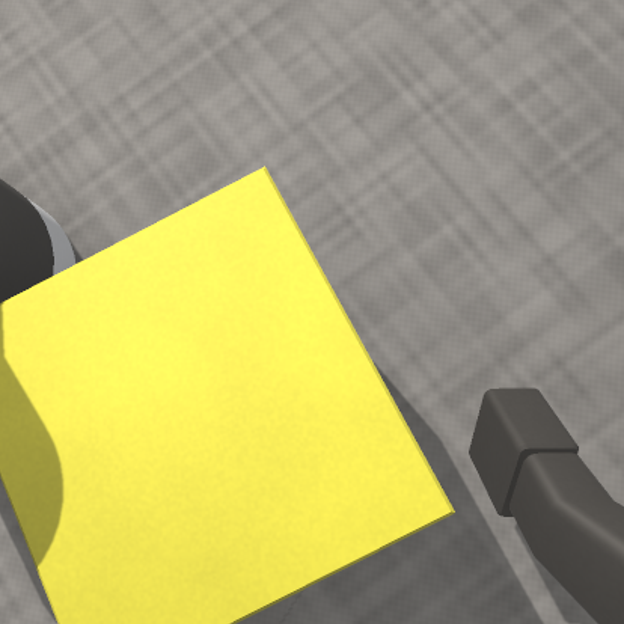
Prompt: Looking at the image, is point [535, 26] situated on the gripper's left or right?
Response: right

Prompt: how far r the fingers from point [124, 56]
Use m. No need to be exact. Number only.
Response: 0.10

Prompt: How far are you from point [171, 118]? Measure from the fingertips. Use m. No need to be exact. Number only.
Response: 0.08

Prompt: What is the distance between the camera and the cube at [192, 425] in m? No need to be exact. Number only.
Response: 0.09

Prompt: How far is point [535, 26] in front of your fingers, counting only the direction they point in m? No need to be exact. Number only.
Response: 0.08

